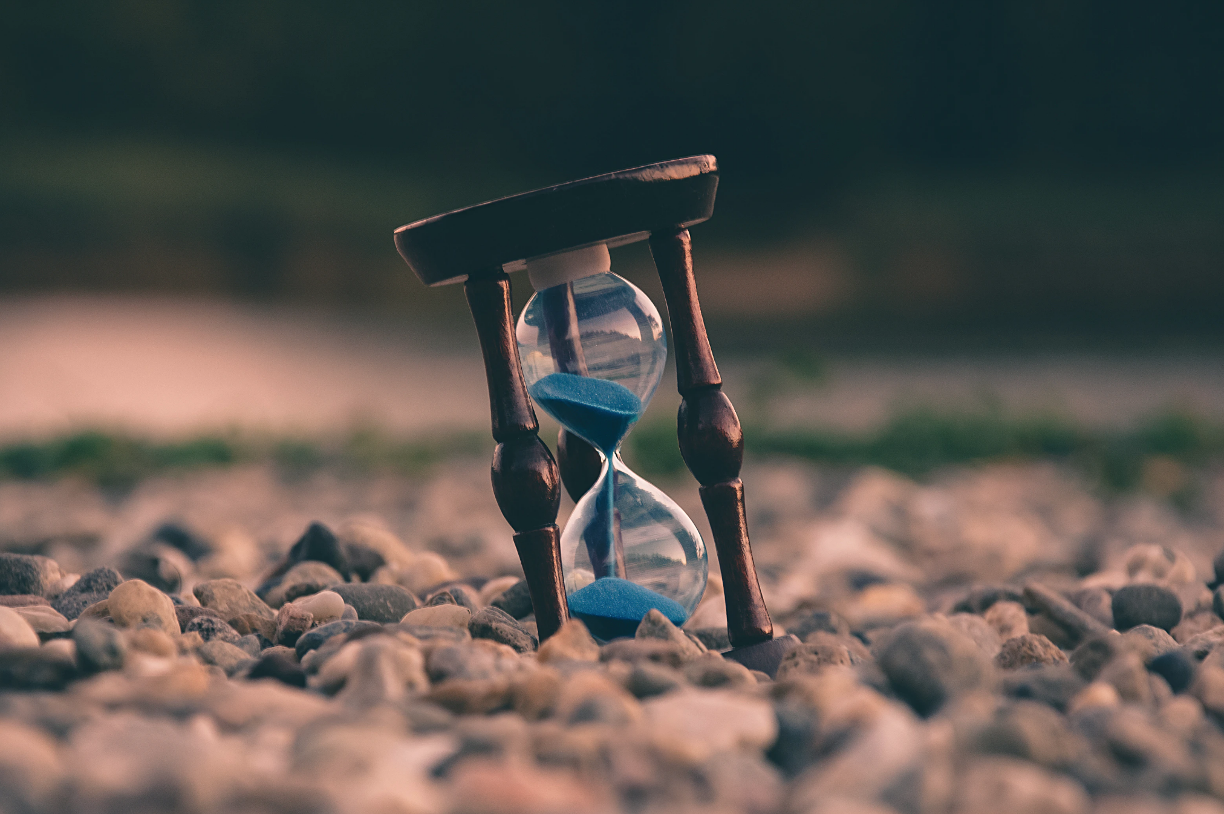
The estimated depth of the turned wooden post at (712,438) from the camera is 47.2 centimeters.
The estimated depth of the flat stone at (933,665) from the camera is 40.0 centimeters.
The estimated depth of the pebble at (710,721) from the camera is 37.4 centimeters.
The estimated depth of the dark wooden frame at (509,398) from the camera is 46.9 centimeters.
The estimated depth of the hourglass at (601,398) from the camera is 47.4 centimeters.
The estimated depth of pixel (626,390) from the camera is 48.0 centimeters.
